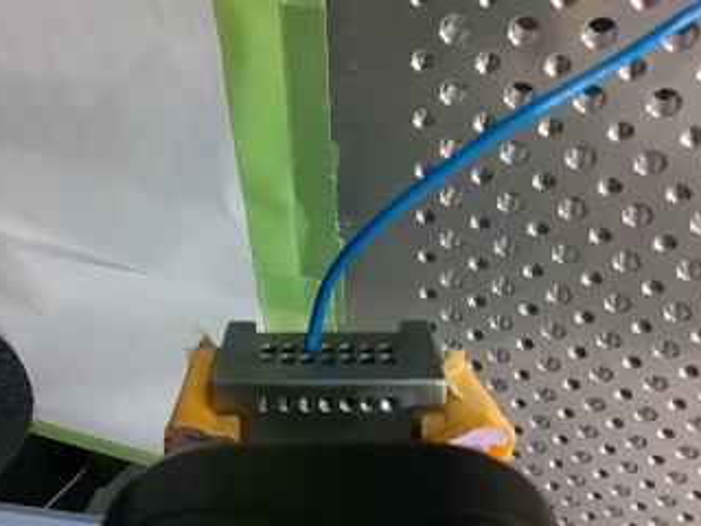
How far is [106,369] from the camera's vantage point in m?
0.435

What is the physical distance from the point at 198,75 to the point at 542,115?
12.5cm

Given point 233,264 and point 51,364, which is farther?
point 51,364

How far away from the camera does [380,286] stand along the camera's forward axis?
285 mm

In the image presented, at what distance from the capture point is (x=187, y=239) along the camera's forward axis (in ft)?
1.029

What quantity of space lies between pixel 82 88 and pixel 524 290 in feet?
0.662

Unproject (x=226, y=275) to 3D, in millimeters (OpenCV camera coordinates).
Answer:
(-60, 6, 319)

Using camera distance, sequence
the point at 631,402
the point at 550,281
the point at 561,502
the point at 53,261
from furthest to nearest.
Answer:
the point at 53,261 → the point at 561,502 → the point at 631,402 → the point at 550,281

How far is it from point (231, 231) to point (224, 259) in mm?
21

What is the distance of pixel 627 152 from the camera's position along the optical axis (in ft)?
0.693

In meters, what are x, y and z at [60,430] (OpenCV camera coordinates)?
(-0.235, 0.136, 0.521)

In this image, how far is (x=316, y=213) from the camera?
0.271 meters

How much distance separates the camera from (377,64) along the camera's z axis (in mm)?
218

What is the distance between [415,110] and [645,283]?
104 millimetres

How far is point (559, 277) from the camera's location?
0.823 feet

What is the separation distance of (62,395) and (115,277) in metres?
0.174

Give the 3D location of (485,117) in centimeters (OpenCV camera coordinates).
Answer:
(4.4, -4.8, 22.1)

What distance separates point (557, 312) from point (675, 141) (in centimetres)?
8.2

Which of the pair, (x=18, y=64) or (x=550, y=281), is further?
(x=18, y=64)

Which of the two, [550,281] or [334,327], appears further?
[334,327]

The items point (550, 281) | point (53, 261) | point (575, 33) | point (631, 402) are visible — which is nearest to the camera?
point (575, 33)

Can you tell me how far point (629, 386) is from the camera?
27.7 centimetres

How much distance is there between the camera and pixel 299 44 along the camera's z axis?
22.2 cm
